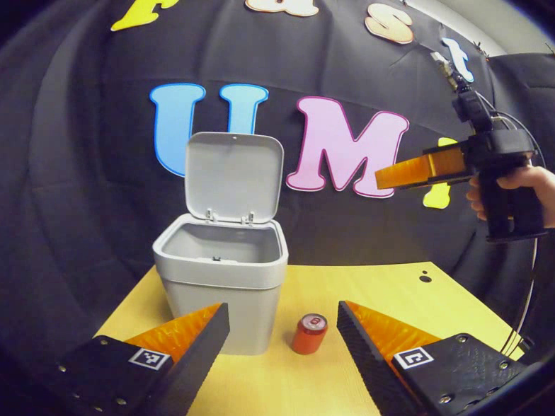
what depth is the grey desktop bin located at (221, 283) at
32.4 centimeters

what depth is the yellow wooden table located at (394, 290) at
66.5 centimeters

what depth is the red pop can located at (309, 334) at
38.1 centimeters

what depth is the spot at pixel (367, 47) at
49.8 centimeters

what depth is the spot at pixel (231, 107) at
56.3 centimeters

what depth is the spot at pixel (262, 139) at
42.9 centimeters

